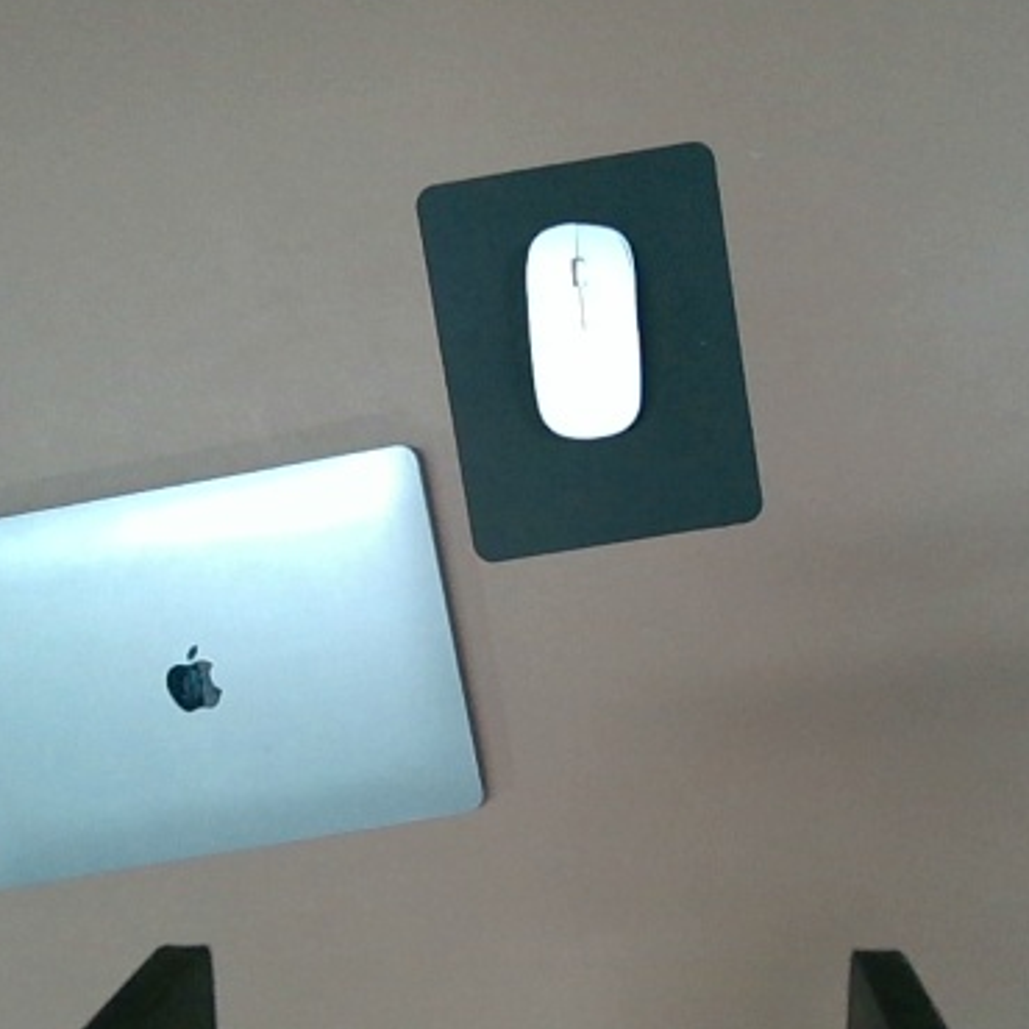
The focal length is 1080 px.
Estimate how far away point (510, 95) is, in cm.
57.7
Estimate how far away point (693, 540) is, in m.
0.61
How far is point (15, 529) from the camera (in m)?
0.60
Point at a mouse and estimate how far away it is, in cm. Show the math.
Position in the image: (585, 335)
Edge pixels: (576, 223), (592, 439)
Apparent size = sqrt((592 - 576)^2 + (439 - 223)^2) = 217 px
Real size: about 11.2 cm
Distance from the camera = focal length * real size / apparent size = 1080 * 11.2 / 217 = 55.7 cm
